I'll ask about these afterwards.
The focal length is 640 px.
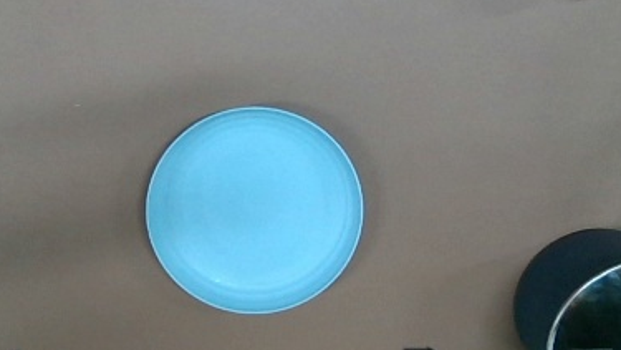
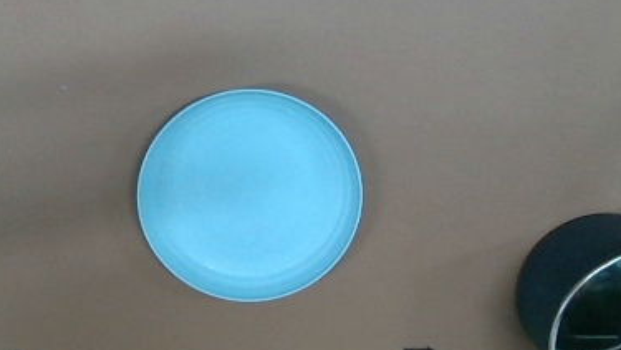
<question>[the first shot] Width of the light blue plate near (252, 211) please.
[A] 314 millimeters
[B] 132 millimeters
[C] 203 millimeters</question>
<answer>[C] 203 millimeters</answer>
